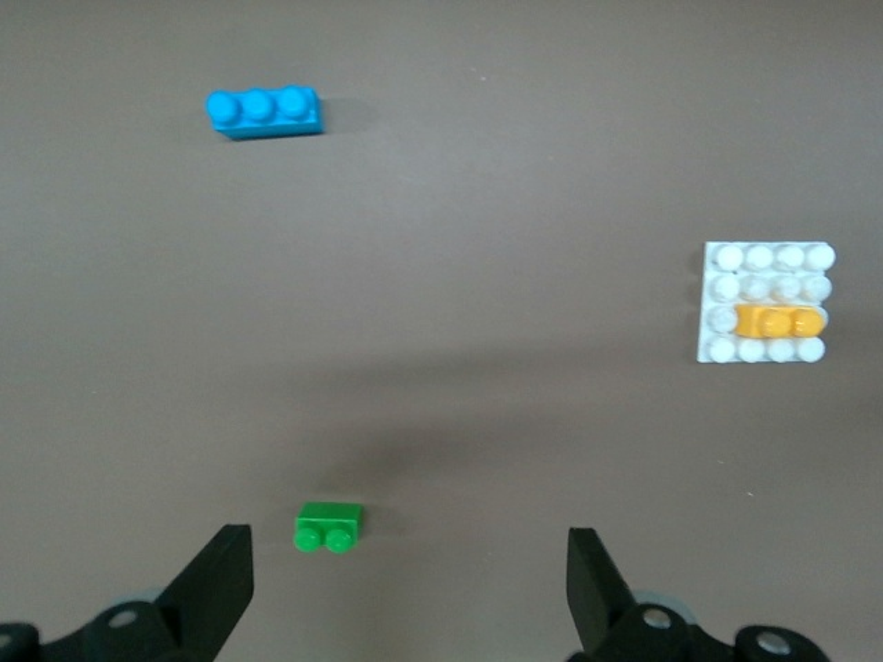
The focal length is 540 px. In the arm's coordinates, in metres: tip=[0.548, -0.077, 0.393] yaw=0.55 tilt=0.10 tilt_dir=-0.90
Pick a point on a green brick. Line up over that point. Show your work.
Green brick: pixel (333, 524)
Going straight down, the gripper lands at: (431, 325)
Gap right in the picture ≈ -0.105 m
Gap up in the picture ≈ -0.197 m
Picture right, in the arm's axes = (cos(yaw), sin(yaw)) = (cos(0.55), sin(0.55)) = (0.853, 0.523)
Picture up, in the arm's axes = (-sin(yaw), cos(yaw)) = (-0.523, 0.853)
Move = gap right × picture right + gap up × picture up = -0.105 × (0.853, 0.523) + (-0.197) × (-0.523, 0.853) = (0.013, -0.223) m
New position = tip + move = (0.548, -0.077) + (0.013, -0.223) = (0.561, -0.300) m
Length of the move = √(0.013² + (-0.223)²) = 0.223 m
Already lined up (within 0.02 m)? 0.223 ≥ 0.02, so no
